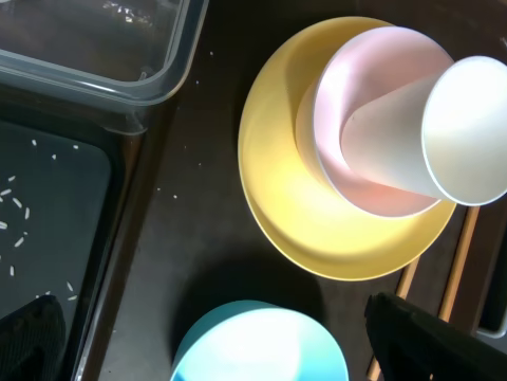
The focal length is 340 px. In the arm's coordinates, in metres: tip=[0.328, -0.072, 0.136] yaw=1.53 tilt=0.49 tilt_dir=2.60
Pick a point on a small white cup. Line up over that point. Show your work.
Small white cup: at (436, 139)
Going straight down, the gripper lands at: (159, 234)
Error right in the picture ~ 0.152 m
Error up in the picture ~ 0.061 m
Picture right, in the arm's axes = (cos(yaw), sin(yaw)) = (cos(1.53), sin(1.53)) = (0.041, 0.999)
Picture up, in the arm's axes = (-sin(yaw), cos(yaw)) = (-0.999, 0.041)
Move = error right * picture right + error up * picture up = 0.152 * (0.041, 0.999) + 0.061 * (-0.999, 0.041) = (-0.055, 0.154) m
Target = tip + move = (0.328, -0.072) + (-0.055, 0.154) = (0.273, 0.082) m
Distance to move = sqrt((-0.055)**2 + 0.154**2) = 0.164 m
Lined up before moving (within 0.02 m)? 0.164 >= 0.02, so no
